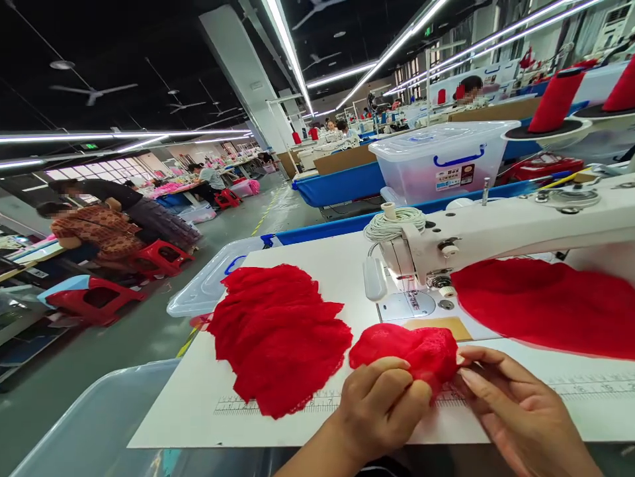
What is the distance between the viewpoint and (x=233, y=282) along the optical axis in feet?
1.414

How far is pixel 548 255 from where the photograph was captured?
0.384 metres

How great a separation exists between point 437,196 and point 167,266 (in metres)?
3.005

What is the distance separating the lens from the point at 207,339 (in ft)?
1.440

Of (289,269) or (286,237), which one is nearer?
(289,269)

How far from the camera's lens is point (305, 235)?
89.8 centimetres

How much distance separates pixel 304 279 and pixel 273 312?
0.111 metres

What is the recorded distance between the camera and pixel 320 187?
1.755 metres

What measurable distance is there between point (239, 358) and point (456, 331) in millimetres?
348

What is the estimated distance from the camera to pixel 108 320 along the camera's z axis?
225.6cm

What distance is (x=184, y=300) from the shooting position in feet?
2.740

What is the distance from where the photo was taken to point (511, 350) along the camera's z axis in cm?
25.6

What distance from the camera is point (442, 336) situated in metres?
0.249

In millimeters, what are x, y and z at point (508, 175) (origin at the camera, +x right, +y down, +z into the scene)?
(1670, -727, 1721)

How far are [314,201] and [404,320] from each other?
61.15 inches

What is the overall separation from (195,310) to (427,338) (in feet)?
2.594

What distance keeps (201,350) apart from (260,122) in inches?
276.75

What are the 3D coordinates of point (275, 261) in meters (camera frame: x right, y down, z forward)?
(-0.138, 0.099, 0.706)

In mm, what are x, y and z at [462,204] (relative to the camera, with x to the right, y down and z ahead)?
(223, -71, 309)
